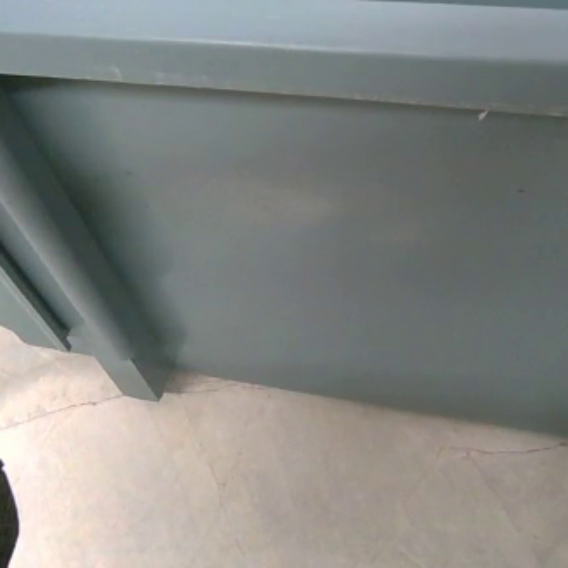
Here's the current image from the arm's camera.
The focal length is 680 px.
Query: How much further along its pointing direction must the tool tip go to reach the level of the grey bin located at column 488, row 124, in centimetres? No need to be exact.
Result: Something like 1 cm.
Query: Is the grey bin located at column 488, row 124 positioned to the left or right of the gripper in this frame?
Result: My answer: right.
